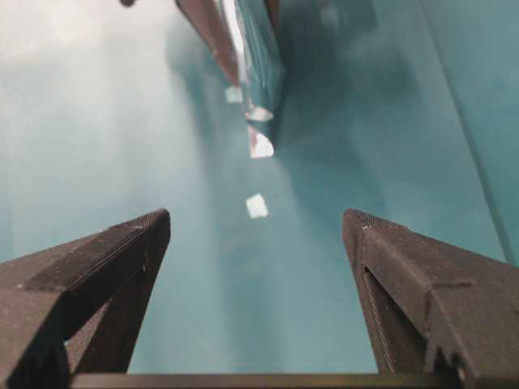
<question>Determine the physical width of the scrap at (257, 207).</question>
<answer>1.4 cm.</answer>
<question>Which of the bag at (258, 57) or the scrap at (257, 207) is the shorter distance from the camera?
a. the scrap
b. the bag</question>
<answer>b</answer>
